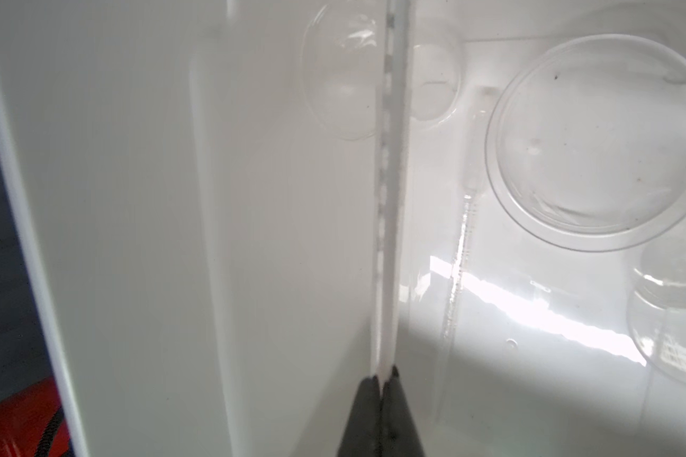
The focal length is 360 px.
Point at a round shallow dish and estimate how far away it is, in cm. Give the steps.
Position in the image: (603, 143)
Edge pixels: (603, 35), (603, 250)
Size in the image = 250 - 35 = 215 px
Actual size ≈ 9.9 cm
Depth = focal length · actual size / size in the image = 360 · 9.9 / 215 = 16.6 cm
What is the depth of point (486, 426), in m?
0.240
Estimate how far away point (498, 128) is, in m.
0.197
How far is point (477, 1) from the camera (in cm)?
19.1
